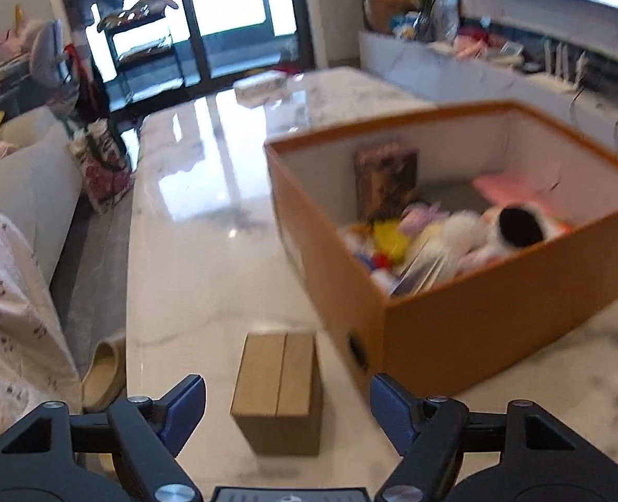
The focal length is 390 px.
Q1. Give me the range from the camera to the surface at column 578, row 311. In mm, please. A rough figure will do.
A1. about 249 millimeters

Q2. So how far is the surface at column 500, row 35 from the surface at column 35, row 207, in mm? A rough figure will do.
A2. about 2071 millimeters

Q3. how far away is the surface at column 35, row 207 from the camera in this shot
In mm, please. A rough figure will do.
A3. about 858 millimeters

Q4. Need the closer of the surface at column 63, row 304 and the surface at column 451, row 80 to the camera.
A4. the surface at column 63, row 304

